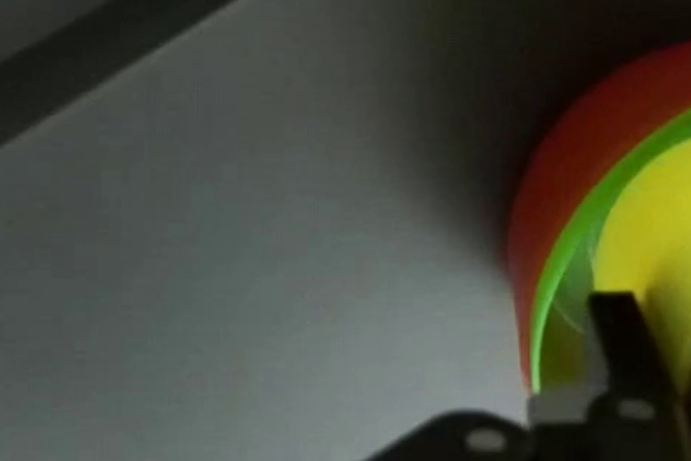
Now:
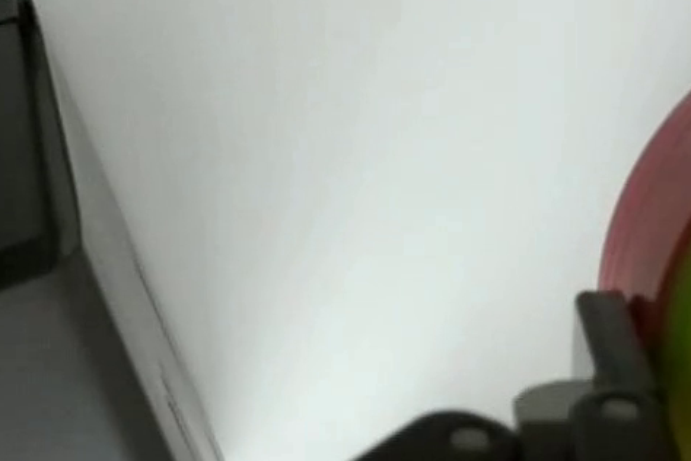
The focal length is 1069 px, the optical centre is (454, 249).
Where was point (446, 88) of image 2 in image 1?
out of view
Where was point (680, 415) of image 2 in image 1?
on the gripper
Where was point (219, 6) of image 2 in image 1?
out of view
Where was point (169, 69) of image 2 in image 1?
out of view
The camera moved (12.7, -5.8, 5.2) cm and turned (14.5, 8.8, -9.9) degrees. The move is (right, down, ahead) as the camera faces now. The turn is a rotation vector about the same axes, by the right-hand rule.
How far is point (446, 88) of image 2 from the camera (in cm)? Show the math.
Same point in image 1: out of view, so can't triangulate
Depth by eye ≈ 45.1 cm
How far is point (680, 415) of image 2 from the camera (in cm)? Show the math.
Same point in image 1: it moves with the camera, so can't triangulate
Depth by eye ≈ 14.7 cm
